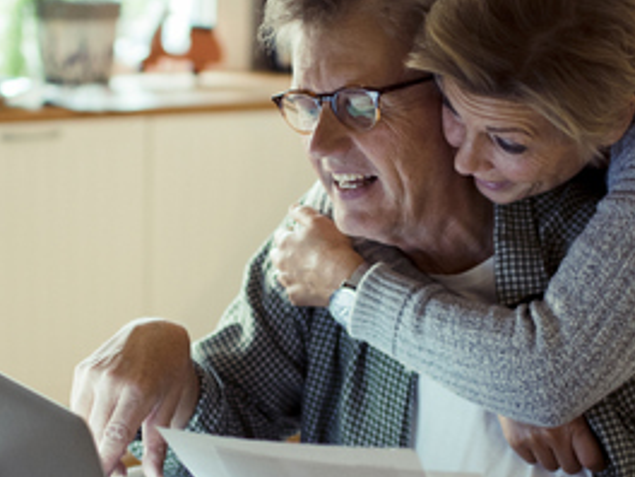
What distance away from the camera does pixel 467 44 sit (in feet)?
4.51

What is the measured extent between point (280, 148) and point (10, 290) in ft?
2.73

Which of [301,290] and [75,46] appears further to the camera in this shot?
[75,46]

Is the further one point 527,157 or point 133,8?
point 133,8

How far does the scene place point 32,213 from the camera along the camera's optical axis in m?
3.71

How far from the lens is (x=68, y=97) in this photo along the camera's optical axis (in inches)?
152

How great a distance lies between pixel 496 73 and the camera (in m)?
1.37

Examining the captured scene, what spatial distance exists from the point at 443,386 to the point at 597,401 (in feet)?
0.61

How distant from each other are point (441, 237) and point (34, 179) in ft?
7.34

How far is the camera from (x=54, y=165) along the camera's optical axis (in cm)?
372

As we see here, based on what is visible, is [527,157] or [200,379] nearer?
[527,157]

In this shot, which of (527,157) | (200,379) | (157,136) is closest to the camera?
(527,157)

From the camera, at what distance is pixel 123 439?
5.23ft

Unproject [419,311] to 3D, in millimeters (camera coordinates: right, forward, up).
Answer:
(101, 1495, -72)

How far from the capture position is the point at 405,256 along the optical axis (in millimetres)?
1638

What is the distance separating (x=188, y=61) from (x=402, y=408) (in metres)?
2.76

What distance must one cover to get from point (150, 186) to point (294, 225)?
7.40 feet

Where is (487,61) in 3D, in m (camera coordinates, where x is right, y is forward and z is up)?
(0.15, 1.37, 0.16)

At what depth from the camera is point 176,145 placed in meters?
3.90

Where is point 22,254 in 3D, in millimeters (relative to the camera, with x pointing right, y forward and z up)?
(-721, 3708, -38)

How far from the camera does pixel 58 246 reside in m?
3.77

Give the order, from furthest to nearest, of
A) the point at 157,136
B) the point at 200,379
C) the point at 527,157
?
the point at 157,136 → the point at 200,379 → the point at 527,157

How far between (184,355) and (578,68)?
582 mm
